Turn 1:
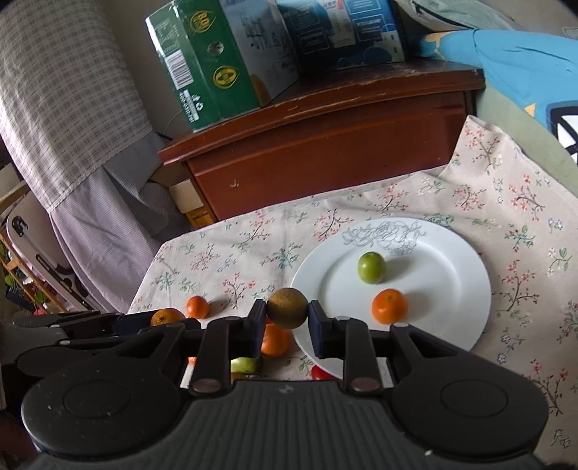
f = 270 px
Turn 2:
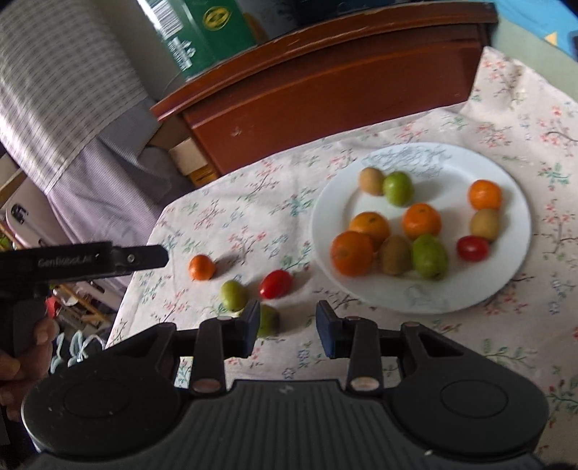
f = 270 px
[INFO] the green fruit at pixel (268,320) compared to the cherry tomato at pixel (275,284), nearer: The green fruit
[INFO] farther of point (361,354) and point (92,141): Point (92,141)
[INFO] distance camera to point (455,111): 28cm
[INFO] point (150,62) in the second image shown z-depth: 58cm
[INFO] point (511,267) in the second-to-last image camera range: 21cm
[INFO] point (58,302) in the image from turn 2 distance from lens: 79cm
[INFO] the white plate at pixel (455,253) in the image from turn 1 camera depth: 25cm
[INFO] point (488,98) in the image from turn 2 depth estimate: 23cm
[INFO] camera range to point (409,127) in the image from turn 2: 31cm
